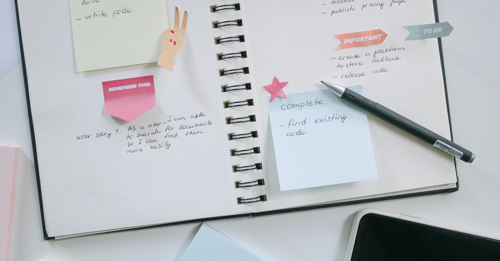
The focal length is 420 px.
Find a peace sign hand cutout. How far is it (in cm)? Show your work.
Position in the image: (172, 41)
Edges: (164, 67), (184, 11)
Apparent size = √((184 - 164)² + (67 - 11)²) = 59 px
Physical size ≈ 4.5 cm
Depth = focal length · physical size / apparent size = 420 · 4.5 / 59 = 32.0 cm
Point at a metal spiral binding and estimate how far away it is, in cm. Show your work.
Position in the image: (238, 103)
Edges: (225, 4), (252, 202)
Apparent size = √((252 - 225)² + (202 - 4)²) = 200 px
Physical size ≈ 15.6 cm
Depth = focal length · physical size / apparent size = 420 · 15.6 / 200 = 32.8 cm
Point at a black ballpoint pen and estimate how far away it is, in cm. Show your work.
Position in the image: (402, 122)
Edges: (322, 82), (472, 158)
Apparent size = √((472 - 322)² + (158 - 82)²) = 168 px
Physical size ≈ 13.0 cm
Depth = focal length · physical size / apparent size = 420 · 13.0 / 168 = 32.5 cm
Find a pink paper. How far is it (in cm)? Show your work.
Position in the image: (361, 38)
Edges: (340, 41), (386, 35)
Apparent size = √((386 - 340)² + (41 - 35)²) = 46 px
Physical size ≈ 3.6 cm
Depth = focal length · physical size / apparent size = 420 · 3.6 / 46 = 32.9 cm
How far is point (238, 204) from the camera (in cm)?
32.9
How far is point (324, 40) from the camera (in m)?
0.328
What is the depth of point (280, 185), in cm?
32.4
